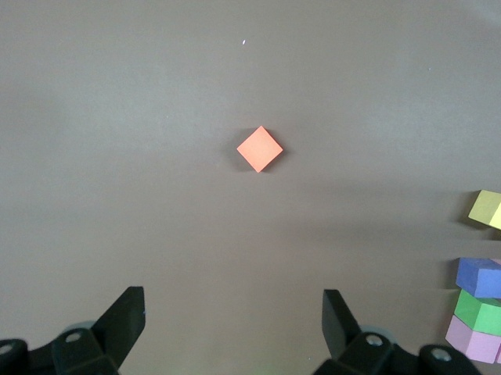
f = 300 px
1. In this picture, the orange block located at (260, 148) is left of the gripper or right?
right
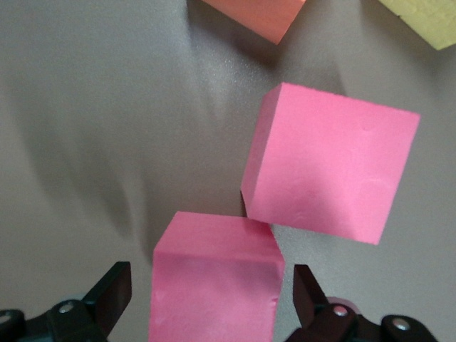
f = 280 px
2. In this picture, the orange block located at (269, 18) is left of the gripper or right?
right
